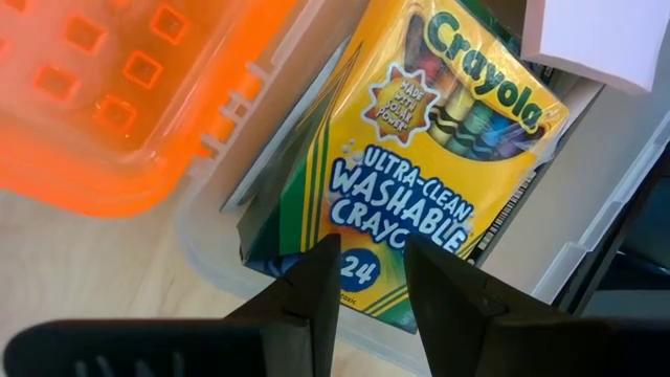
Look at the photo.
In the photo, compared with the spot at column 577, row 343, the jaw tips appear higher.
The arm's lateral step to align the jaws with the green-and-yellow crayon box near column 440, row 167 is 22 millimetres to the right.
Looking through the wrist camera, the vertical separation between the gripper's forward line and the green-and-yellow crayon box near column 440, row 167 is 27 millimetres up.
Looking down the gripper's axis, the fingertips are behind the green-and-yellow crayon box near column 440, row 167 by 5 millimetres.
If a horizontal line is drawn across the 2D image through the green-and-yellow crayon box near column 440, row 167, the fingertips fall below it.
